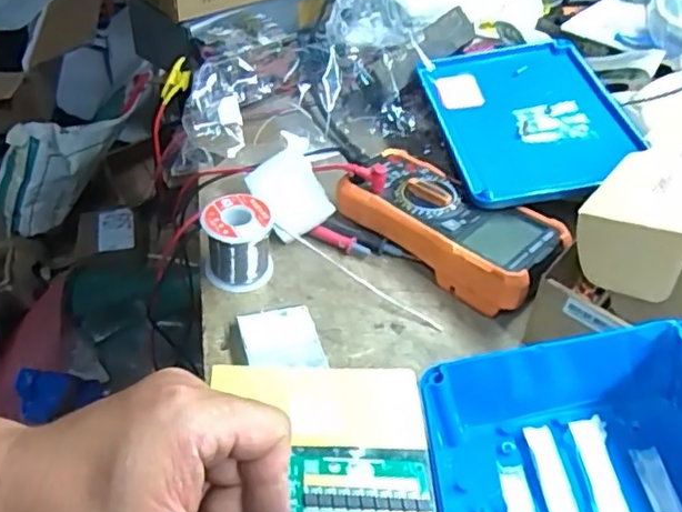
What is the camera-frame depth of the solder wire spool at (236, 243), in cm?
49.8
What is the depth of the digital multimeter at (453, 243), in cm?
52.1
